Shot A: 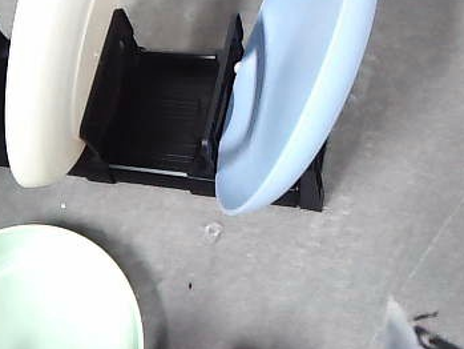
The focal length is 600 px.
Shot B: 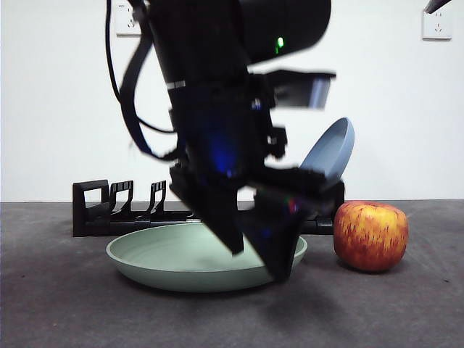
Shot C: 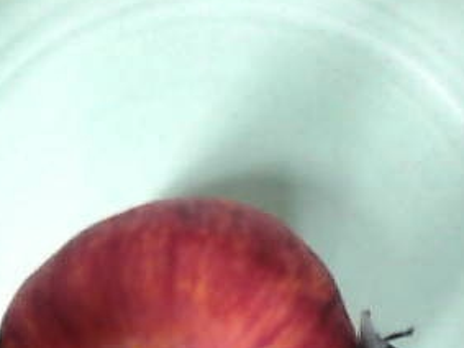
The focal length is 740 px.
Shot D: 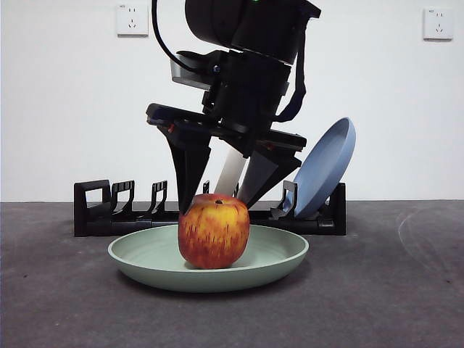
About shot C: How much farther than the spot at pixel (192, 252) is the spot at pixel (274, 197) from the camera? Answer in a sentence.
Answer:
The spot at pixel (274, 197) is more remote from the camera than the spot at pixel (192, 252) by 7.2 centimeters.
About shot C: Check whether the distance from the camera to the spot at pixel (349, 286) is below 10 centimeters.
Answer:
Nope.
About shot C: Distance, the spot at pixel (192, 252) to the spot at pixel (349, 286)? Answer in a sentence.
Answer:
The straight-line distance between the spot at pixel (192, 252) and the spot at pixel (349, 286) is 8.0 centimeters.
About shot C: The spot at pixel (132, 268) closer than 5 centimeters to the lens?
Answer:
Nope.
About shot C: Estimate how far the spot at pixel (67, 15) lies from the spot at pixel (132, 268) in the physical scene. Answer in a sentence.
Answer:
The Euclidean distance from the spot at pixel (132, 268) to the spot at pixel (67, 15) measures 9.2 centimeters.
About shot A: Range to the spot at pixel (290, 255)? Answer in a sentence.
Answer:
The spot at pixel (290, 255) appears at a camera distance of 42.8 centimeters.
